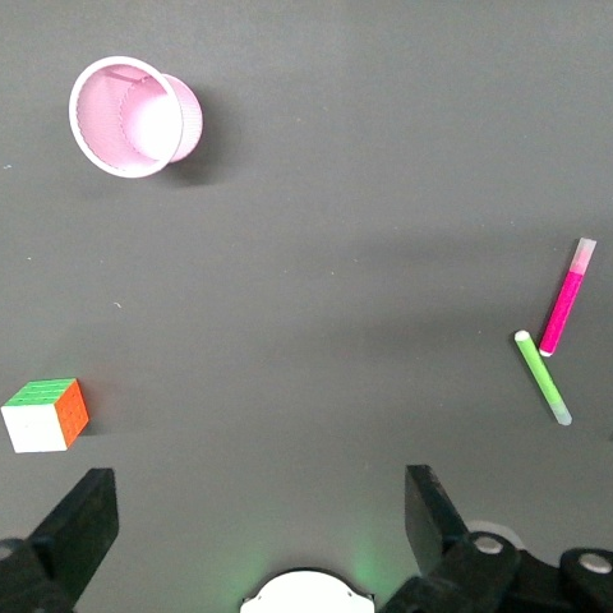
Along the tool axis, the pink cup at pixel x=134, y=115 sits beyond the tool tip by 33.3 centimetres.
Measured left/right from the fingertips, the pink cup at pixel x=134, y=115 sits 14.4 centimetres to the left.
